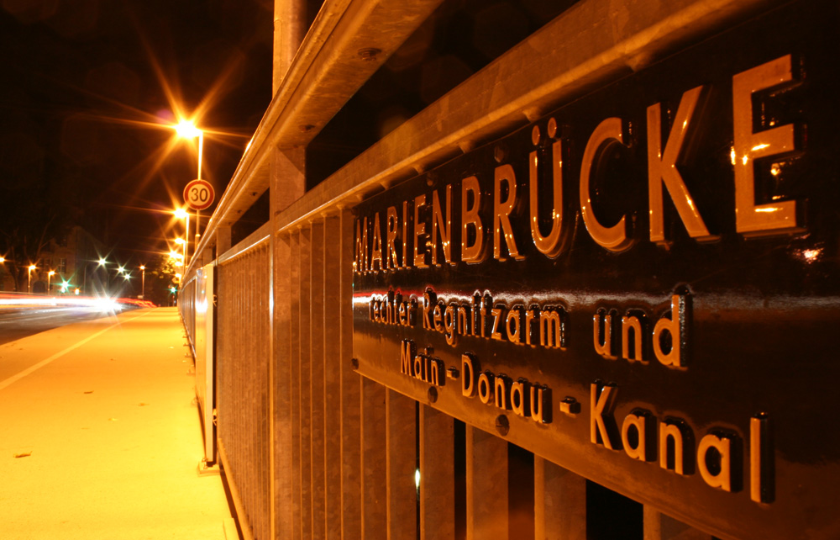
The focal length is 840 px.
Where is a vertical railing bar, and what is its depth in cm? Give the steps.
Position in the image: (348, 392)
Edge pixels: (343, 210), (353, 538)
Apparent size = √((353 − 343)² + (538 − 210)²) = 328 px
True size ≈ 55.0 cm
Depth = focal length × true size / apparent size = 840 × 55.0 / 328 = 140.9 cm
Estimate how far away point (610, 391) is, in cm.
114.4
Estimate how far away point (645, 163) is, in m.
1.131
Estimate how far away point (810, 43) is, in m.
1.092
